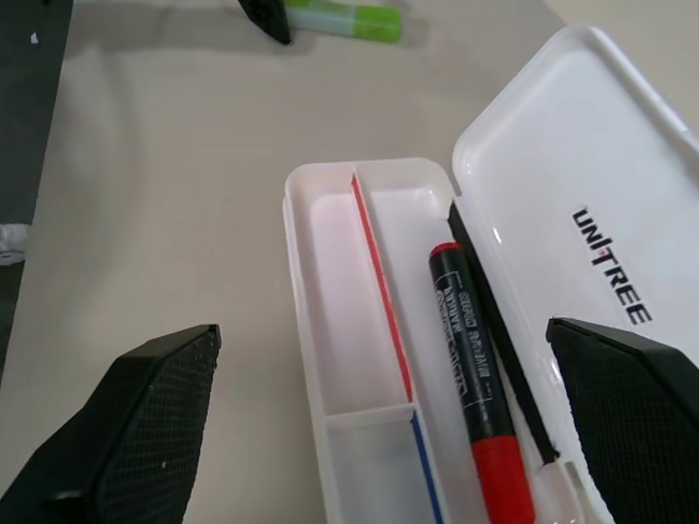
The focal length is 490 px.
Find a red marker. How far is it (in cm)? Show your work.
Location: (479, 387)
Endpoints: (460, 396), (501, 385)
Span in the image = √((501 - 460)² + (396 - 385)²) = 42 px
Real span ≈ 1.7 cm
Distance from the camera = focal length × real span / span in the image = 490 × 1.7 / 42 = 19.8 cm
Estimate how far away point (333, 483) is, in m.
0.181
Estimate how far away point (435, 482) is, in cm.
18.5
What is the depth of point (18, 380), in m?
0.200
